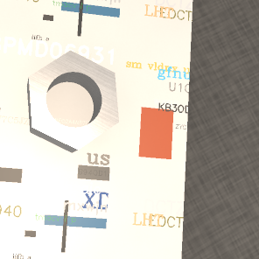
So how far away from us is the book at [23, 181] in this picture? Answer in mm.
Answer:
209 millimetres.
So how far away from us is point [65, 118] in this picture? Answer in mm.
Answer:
218 millimetres.
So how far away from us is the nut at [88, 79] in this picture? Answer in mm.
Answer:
208 millimetres.
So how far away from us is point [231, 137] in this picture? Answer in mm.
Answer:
254 millimetres.
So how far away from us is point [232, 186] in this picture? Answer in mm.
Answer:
251 millimetres.
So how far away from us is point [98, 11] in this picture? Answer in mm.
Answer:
228 millimetres.
